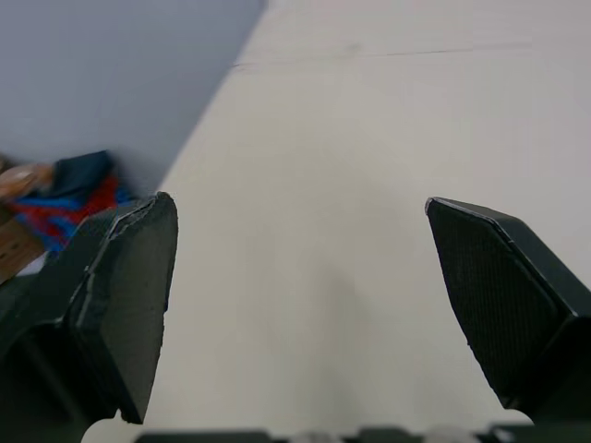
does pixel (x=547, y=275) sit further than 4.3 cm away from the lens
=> yes
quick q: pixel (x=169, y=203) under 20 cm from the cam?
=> yes
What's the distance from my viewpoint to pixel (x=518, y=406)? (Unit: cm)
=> Looks like 6.7 cm.
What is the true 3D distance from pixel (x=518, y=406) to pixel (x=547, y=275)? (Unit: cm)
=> Around 2.6 cm, point to point.
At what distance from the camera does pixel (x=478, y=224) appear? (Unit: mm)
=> The camera is 75 mm from pixel (x=478, y=224).
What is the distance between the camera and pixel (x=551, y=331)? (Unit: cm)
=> Close to 5.8 cm.
